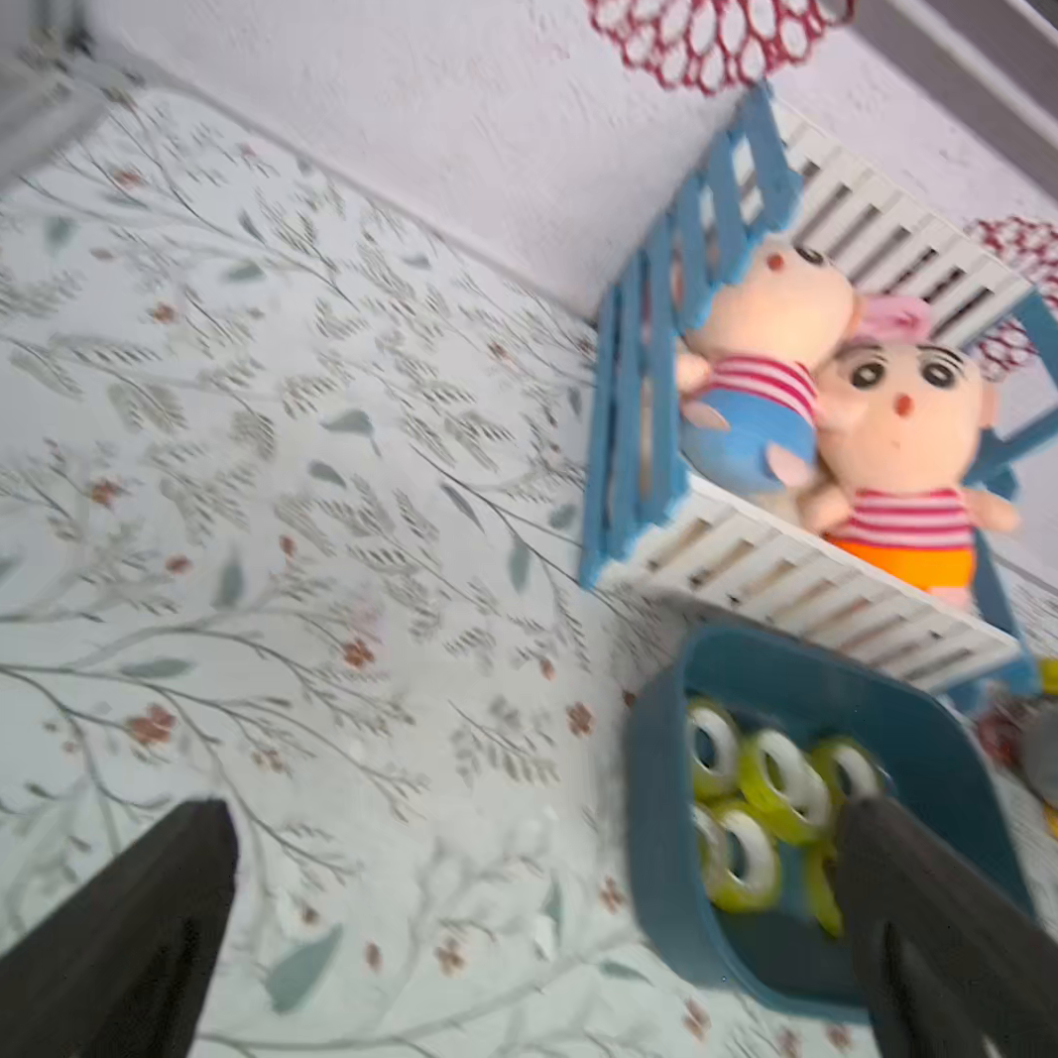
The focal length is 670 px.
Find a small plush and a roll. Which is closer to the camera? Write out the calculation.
Small plush: at (779, 320), depth ≈ 44.2 cm
Roll: at (786, 795), depth ≈ 38.1 cm
Comparison: 38.1 < 44.2
Answer: roll
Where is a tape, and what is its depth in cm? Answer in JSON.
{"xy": [720, 725], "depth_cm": 40.0}
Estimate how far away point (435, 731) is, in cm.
32.4
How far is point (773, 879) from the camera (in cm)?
35.8
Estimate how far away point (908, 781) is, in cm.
45.4
